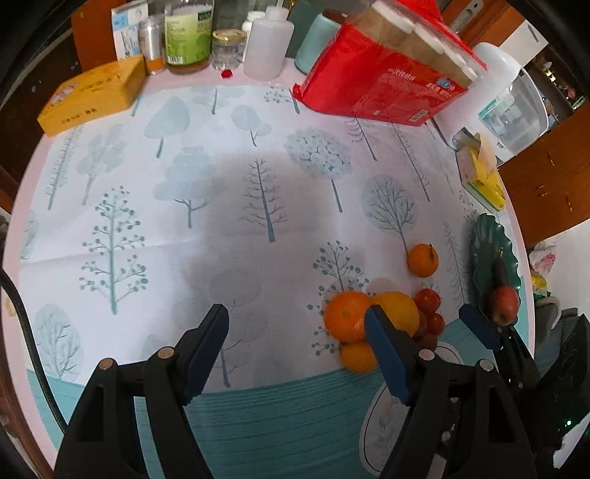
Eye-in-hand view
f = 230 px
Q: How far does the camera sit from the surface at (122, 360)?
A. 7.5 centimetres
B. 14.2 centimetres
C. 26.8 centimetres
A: B
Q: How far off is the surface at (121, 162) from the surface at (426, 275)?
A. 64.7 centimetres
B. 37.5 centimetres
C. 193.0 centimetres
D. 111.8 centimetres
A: B
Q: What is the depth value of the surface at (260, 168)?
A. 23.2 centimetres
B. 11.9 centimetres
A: A
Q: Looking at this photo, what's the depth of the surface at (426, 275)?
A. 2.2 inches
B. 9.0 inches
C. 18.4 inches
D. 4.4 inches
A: B
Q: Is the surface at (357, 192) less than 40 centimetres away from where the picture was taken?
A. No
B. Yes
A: B
